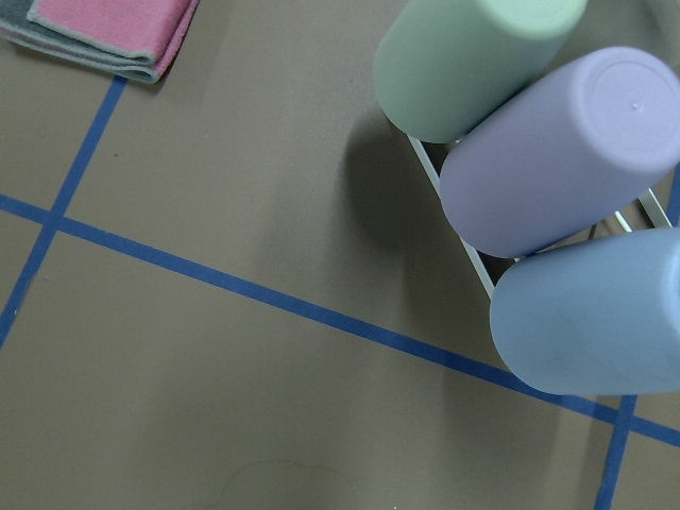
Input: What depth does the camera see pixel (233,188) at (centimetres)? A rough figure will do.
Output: 34 cm
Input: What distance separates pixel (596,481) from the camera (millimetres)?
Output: 311 mm
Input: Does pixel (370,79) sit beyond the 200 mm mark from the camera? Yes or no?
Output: Yes
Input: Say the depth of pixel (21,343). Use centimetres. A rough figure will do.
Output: 32 cm
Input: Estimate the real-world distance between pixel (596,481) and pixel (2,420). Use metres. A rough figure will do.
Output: 0.38 m
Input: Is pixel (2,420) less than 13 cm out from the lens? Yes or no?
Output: No
